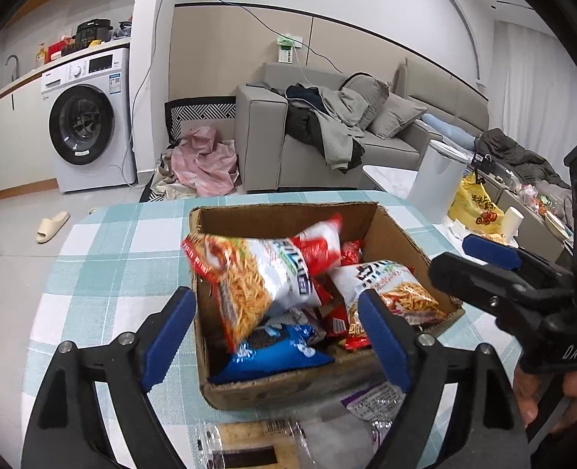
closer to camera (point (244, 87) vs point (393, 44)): point (244, 87)
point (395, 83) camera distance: 1.87 m
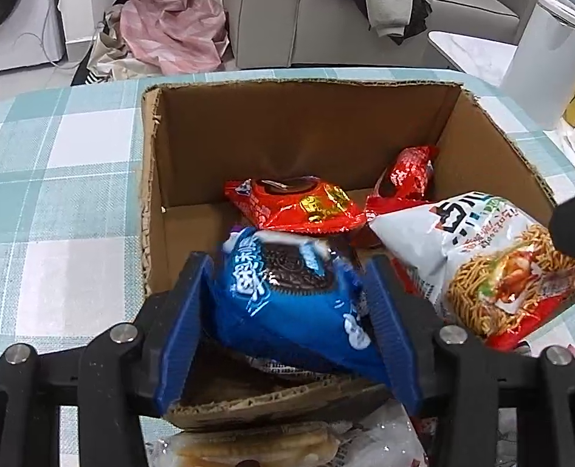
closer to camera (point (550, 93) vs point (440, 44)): point (550, 93)
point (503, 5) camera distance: 1.32 m
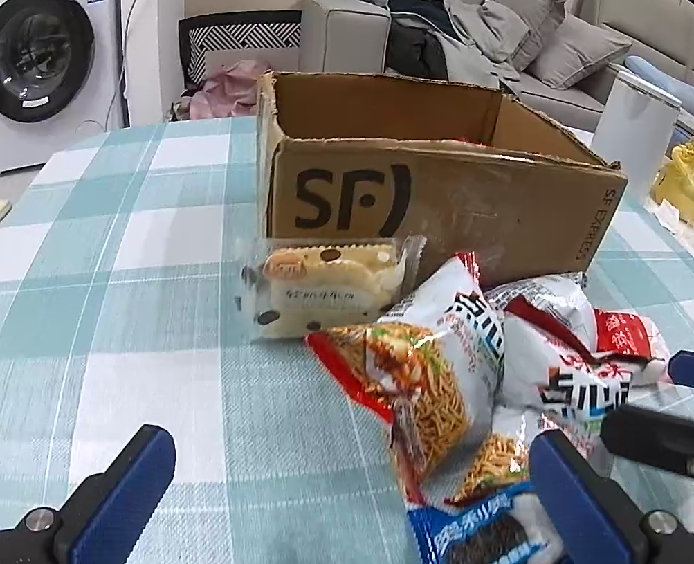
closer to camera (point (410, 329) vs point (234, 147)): point (410, 329)
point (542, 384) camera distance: 0.15 m
